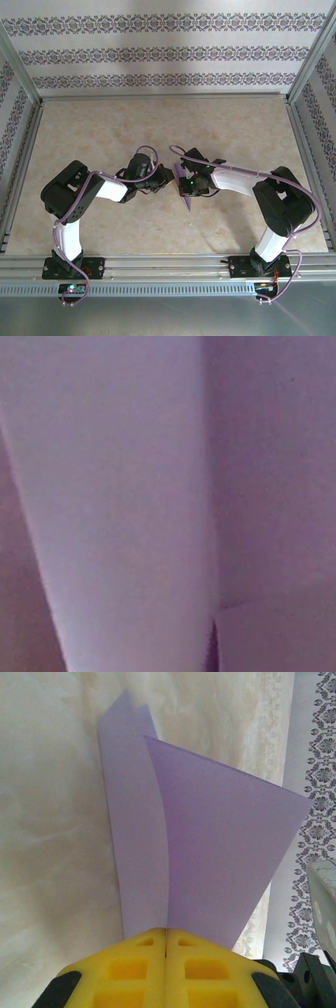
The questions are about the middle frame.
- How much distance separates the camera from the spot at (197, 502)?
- approximately 0.084 m
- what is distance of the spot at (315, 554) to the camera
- approximately 0.085 m
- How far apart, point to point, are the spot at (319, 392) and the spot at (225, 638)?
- approximately 0.033 m
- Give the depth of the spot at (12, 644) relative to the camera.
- approximately 0.082 m
